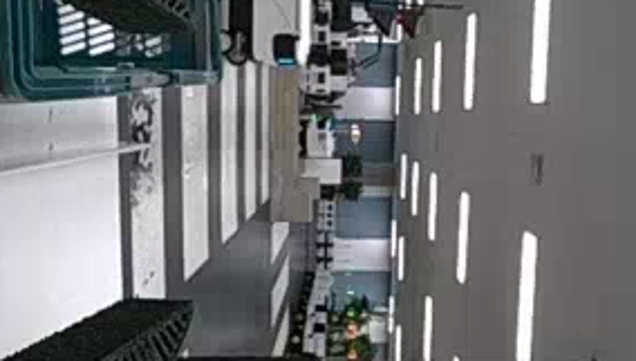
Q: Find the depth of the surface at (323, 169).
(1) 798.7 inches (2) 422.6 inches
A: (2)
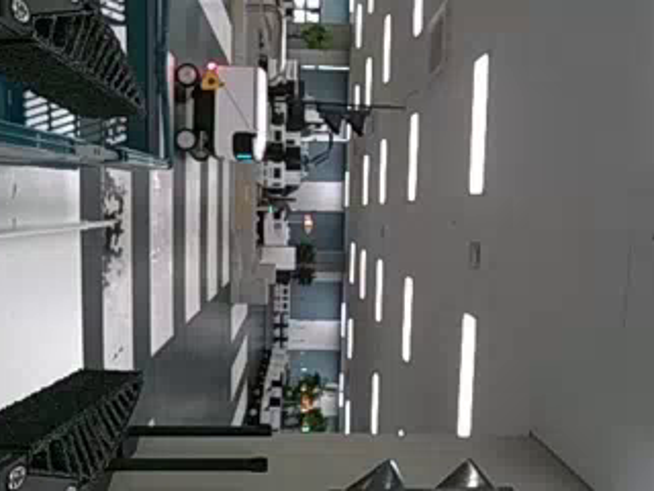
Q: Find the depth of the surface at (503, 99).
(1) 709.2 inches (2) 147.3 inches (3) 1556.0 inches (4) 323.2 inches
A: (2)
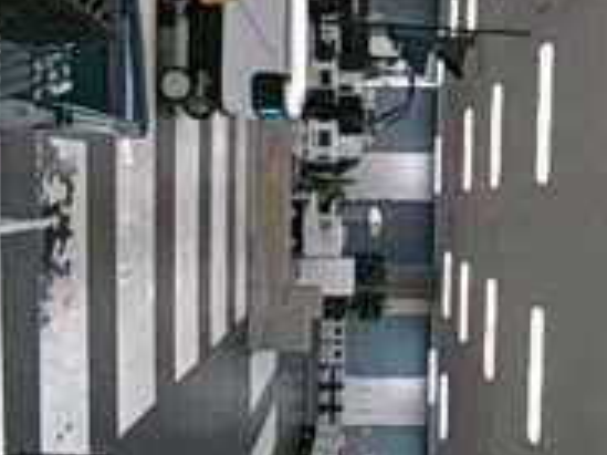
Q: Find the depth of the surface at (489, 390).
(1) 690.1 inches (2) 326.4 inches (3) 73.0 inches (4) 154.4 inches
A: (2)
